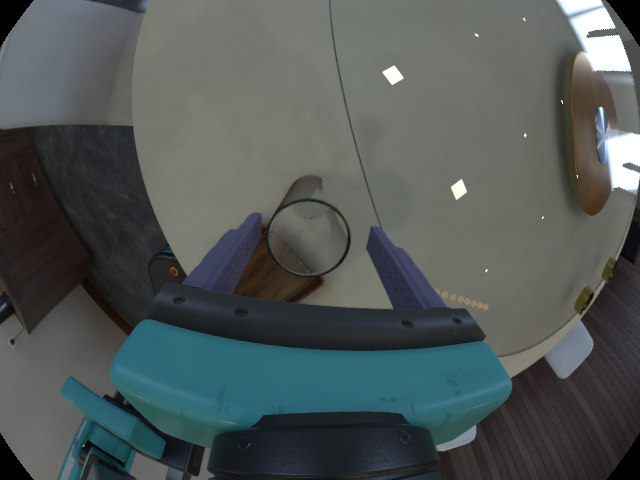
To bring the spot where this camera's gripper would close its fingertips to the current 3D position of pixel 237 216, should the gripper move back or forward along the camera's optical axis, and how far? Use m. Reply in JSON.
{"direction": "forward", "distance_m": 0.103}

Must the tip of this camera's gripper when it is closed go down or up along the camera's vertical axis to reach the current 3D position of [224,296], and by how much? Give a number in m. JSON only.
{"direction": "down", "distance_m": 0.029}

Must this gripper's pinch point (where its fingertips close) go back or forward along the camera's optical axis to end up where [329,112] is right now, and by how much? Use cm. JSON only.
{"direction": "forward", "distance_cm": 4.9}

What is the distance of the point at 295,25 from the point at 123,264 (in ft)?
5.86

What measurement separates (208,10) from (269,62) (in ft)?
0.50

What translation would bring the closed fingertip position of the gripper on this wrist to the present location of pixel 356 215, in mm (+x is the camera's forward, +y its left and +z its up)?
(108, -56, 27)

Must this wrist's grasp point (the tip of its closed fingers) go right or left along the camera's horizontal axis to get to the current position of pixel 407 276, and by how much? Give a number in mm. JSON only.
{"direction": "right", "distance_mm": 57}

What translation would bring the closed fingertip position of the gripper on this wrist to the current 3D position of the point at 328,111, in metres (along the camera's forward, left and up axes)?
(0.049, -0.015, 0.157)

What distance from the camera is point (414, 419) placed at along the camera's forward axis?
0.04m

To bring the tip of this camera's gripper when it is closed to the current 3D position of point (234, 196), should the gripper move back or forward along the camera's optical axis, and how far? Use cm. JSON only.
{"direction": "forward", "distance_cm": 9.1}

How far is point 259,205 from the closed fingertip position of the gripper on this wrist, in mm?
133

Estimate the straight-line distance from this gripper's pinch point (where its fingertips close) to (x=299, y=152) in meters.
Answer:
0.13

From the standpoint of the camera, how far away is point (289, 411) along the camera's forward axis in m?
0.04

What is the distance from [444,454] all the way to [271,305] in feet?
10.99

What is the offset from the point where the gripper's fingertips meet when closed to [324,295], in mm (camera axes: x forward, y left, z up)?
(163, -12, -102)

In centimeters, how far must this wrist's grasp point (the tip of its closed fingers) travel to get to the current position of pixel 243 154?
16.0

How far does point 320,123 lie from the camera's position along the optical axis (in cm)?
26.3

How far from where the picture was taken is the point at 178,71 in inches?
8.47

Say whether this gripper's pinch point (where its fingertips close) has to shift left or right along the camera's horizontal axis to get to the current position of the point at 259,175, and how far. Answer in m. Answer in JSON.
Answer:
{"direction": "left", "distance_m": 0.078}

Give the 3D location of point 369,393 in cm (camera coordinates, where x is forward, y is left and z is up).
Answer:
(4.6, -1.2, -3.8)
